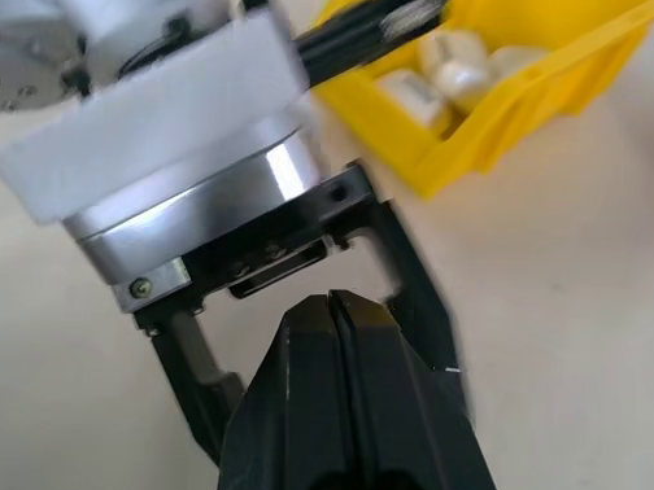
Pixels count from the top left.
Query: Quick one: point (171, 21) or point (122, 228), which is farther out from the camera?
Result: point (171, 21)
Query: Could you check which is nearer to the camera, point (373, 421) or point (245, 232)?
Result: point (373, 421)
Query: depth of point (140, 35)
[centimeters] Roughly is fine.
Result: 13 centimeters
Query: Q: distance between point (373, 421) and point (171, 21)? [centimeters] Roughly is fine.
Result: 12 centimeters
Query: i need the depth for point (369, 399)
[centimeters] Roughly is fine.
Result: 6 centimeters
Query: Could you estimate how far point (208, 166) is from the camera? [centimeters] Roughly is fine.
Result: 11 centimeters
